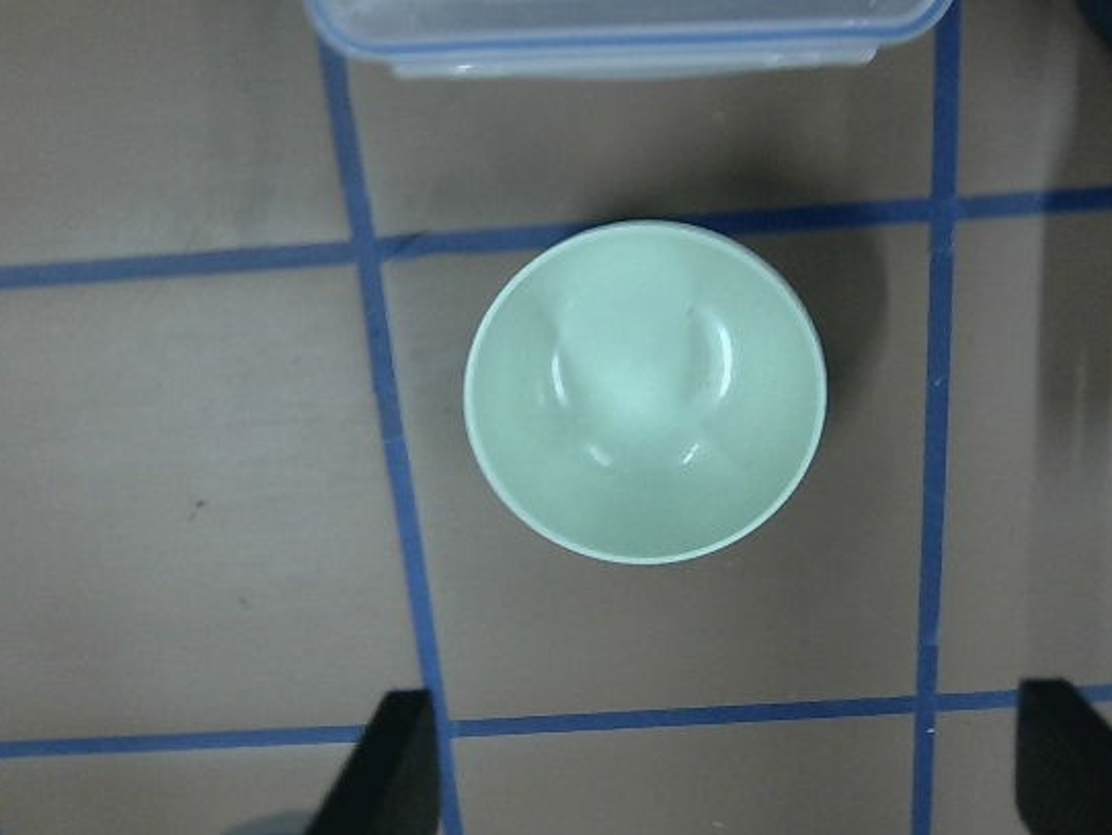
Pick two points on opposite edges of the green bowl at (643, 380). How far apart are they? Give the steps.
Actual size ≈ 13.4 cm
Opposite edges: (464, 392), (825, 392)
Size in the image = 825 - 464 = 361 px
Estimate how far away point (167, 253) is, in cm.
39.7
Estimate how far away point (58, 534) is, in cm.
43.8
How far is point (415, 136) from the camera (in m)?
0.382
